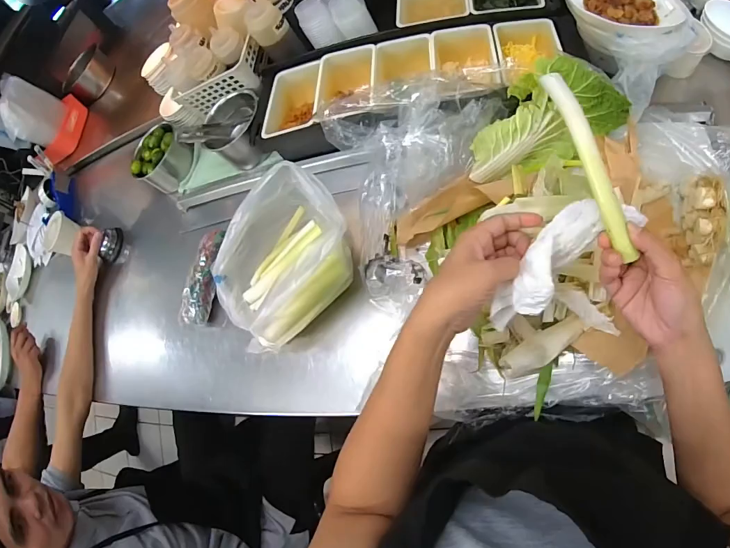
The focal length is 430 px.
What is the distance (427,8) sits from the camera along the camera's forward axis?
0.622 m

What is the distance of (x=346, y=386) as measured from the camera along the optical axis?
0.544 m

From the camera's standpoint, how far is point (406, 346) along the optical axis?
35.3 centimetres

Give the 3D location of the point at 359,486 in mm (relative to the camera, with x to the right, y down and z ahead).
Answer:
(-14, 185, 347)

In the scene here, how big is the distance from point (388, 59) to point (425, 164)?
0.760 feet

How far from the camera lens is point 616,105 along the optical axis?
44.0 centimetres

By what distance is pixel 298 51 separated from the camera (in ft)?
2.106

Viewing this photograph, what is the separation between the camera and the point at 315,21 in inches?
23.23

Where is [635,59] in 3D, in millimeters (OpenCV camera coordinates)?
(319, -280, 409)

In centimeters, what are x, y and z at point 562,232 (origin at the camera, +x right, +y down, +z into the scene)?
(16.6, -3.7, 33.4)

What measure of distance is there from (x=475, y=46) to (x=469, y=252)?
16.17 inches

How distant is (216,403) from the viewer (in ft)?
2.058

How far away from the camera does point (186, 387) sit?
0.663 m

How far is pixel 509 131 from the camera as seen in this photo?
1.605 feet

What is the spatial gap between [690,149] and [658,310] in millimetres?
282
